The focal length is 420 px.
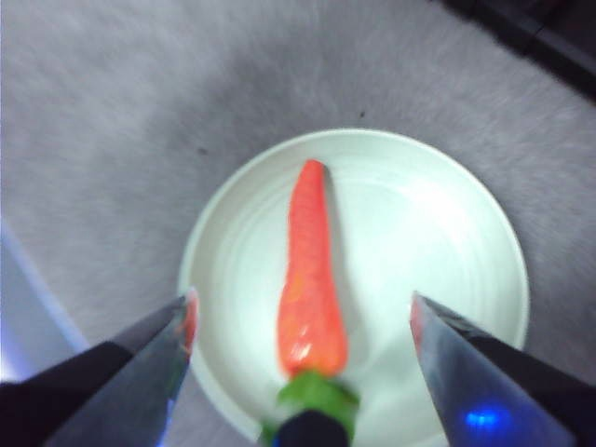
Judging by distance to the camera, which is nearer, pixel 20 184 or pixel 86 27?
pixel 20 184

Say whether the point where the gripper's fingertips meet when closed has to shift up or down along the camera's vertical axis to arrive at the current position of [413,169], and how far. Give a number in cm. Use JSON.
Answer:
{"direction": "up", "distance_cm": 6.0}

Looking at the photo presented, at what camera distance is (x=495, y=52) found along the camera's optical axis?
0.989 ft

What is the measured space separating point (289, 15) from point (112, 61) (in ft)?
0.50

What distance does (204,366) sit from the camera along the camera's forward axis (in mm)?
247

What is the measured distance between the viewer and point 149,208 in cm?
30.4

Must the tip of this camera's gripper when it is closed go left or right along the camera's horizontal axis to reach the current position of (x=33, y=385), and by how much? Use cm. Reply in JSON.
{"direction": "left", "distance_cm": 4.2}

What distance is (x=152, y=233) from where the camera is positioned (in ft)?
0.98

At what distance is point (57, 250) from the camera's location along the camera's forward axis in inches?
12.02

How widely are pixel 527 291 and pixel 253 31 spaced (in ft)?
0.90

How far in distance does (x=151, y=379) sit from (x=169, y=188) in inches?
8.87

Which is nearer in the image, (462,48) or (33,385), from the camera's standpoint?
(33,385)

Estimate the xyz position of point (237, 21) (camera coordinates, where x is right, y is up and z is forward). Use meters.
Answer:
(-0.056, 0.164, 0.345)

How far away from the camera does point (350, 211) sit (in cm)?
28.1

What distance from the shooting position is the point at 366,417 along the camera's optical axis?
243mm

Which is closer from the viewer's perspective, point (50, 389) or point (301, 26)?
point (50, 389)

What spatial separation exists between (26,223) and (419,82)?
0.31 meters

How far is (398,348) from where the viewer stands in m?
0.25

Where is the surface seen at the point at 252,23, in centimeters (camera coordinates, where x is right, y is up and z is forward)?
(-4.3, 16.1, 34.3)

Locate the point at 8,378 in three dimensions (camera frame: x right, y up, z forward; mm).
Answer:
(-202, -107, 285)

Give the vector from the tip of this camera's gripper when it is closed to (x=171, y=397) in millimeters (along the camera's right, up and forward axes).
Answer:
(-35, -21, -22)

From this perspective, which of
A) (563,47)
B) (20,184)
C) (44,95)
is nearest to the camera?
(563,47)

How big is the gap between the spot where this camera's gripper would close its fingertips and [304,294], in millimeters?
108

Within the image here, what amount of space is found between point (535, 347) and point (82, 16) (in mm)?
439

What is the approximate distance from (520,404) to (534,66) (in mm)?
283

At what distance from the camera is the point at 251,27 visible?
34.1 cm

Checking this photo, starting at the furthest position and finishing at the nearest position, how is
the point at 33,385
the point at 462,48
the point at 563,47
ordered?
the point at 462,48 → the point at 563,47 → the point at 33,385
